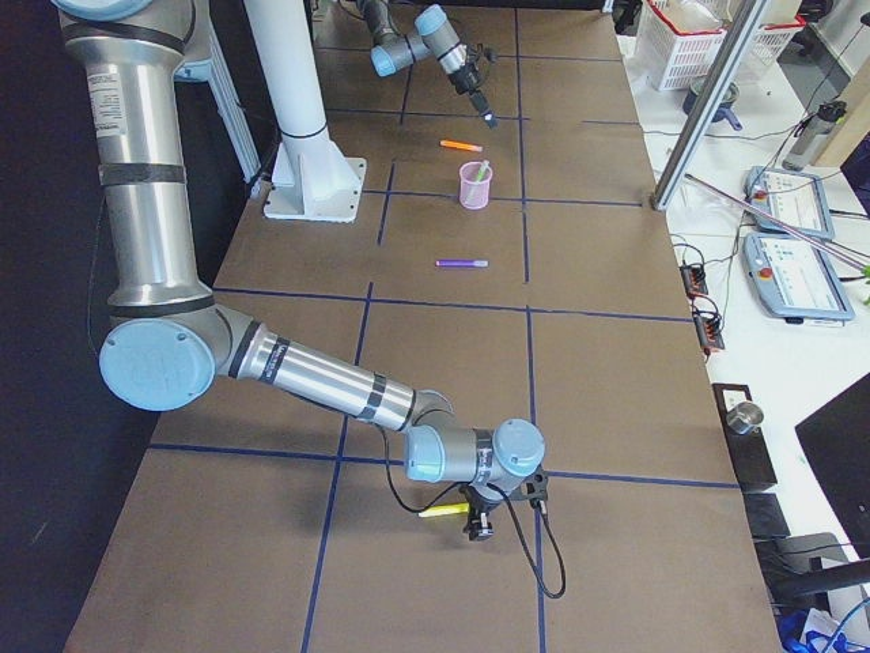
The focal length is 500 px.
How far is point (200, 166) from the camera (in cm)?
136.1
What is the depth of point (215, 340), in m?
0.63
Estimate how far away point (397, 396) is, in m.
0.81
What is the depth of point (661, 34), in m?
1.89
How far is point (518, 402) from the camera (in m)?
1.09
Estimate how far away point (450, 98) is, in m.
1.76
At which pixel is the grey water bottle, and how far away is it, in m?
(812, 134), 1.592 m
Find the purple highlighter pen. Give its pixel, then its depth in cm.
(439, 263), 131.8 cm
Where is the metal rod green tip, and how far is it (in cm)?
(865, 270), 136.0 cm
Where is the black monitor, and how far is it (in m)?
(836, 437), 0.907 m
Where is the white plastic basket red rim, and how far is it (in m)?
(679, 42), 1.804 m
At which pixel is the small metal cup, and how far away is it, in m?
(745, 416), 1.093 m
